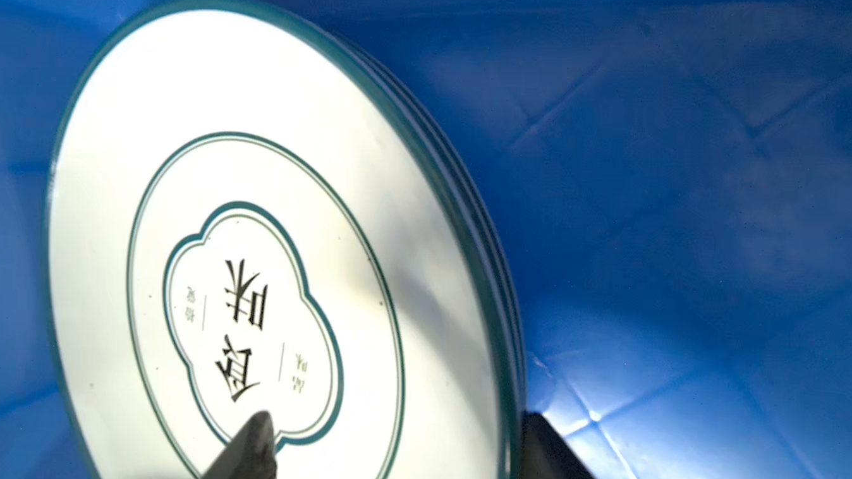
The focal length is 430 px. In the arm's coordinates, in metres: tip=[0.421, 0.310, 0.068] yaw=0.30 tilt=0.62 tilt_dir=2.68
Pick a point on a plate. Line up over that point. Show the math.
Plate: pixel (279, 268)
Going straight down, the gripper lands at: (426, 397)
Gap right in the image: about -0.054 m
Gap up in the image: about 0.025 m
Image right, in the arm's axes = (cos(yaw), sin(yaw)) = (cos(0.30), sin(0.30)) = (0.955, 0.296)
Image up, in the arm's axes = (-sin(yaw), cos(yaw)) = (-0.296, 0.955)
Move = gap right * image right + gap up * image up = -0.054 * (0.955, 0.296) + 0.025 * (-0.296, 0.955) = (-0.059, 0.008) m
Target = tip + move = (0.421, 0.310) + (-0.059, 0.008) = (0.362, 0.318) m
Length of the move = sqrt((-0.059)^2 + 0.008^2) = 0.060 m
Lined up to begin with (within 0.02 m)? 0.060 >= 0.02, so no
